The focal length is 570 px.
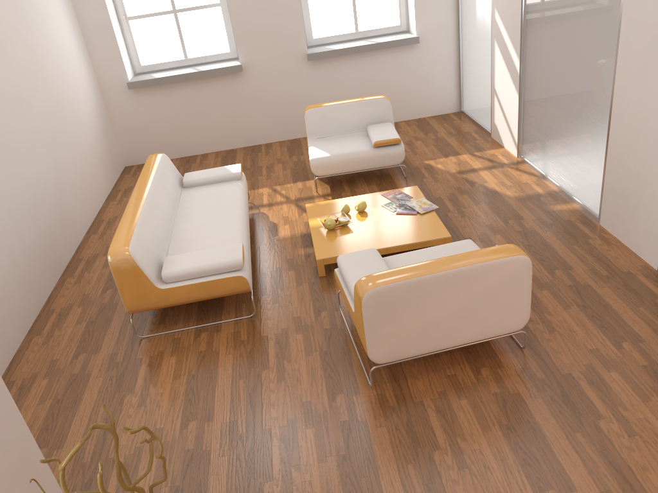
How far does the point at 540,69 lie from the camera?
16.1ft

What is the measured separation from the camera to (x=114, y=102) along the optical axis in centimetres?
672

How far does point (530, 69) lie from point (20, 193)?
4358 mm

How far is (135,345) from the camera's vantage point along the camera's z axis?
374 centimetres

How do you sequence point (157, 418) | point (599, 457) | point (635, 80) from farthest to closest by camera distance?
point (635, 80) → point (157, 418) → point (599, 457)

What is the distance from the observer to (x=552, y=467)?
2517mm

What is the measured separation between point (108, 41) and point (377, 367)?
17.3ft

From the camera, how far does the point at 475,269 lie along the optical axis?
2.84 meters

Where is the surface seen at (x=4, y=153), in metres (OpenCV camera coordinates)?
(-2.37, -0.68, 4.16)

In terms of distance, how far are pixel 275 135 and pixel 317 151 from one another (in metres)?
1.74

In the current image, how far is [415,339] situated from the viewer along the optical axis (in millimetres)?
2968

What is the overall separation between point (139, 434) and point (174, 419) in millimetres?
192

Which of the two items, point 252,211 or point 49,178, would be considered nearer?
point 49,178

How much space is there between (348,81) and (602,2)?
3.51 meters

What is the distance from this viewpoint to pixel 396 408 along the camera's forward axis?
2.95 meters

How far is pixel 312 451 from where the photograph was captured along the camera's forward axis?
277 centimetres

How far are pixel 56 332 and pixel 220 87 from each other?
12.4ft

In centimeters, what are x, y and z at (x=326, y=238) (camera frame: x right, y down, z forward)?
(-2, -6, 437)

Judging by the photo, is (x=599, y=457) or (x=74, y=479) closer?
(x=599, y=457)

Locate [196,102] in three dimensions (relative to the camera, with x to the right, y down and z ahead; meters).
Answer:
(-1.59, -1.73, 6.83)

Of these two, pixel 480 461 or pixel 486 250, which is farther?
pixel 486 250

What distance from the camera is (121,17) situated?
21.7 feet

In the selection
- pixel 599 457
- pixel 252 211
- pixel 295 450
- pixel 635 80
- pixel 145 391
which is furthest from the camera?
pixel 252 211
